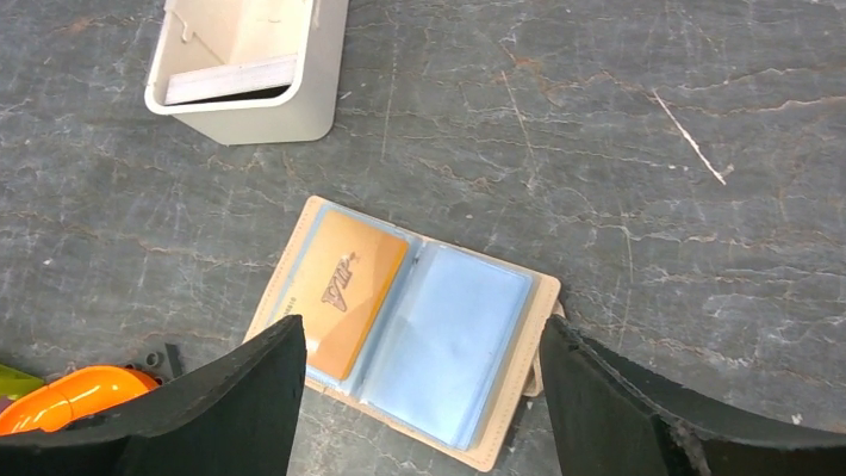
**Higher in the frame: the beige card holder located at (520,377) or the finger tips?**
the finger tips

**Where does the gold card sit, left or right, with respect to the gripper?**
left

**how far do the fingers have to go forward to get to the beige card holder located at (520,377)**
0.037 meters

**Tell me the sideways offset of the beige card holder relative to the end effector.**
right 0.047 meters

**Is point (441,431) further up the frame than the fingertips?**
no

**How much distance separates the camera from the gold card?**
0.295 meters

